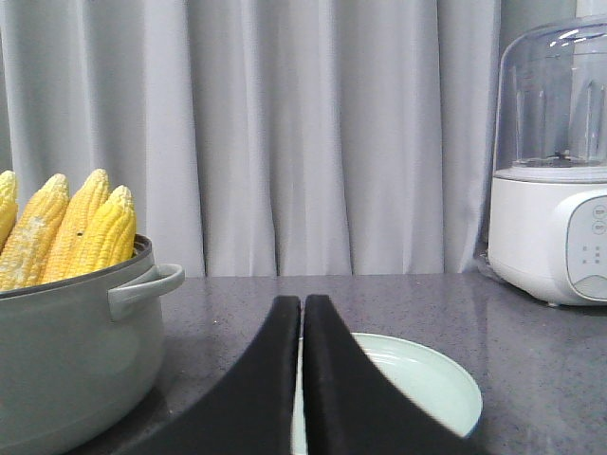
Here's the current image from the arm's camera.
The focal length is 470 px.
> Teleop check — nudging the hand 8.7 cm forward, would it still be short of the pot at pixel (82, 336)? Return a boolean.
True
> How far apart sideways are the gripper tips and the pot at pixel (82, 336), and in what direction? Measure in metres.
0.150 m left
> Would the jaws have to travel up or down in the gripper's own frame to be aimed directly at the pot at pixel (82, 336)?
Down
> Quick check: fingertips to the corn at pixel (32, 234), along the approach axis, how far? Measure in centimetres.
Roughly 31.8 cm
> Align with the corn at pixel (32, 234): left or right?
Left
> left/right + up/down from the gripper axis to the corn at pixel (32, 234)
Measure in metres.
0.254 m left and 0.111 m down
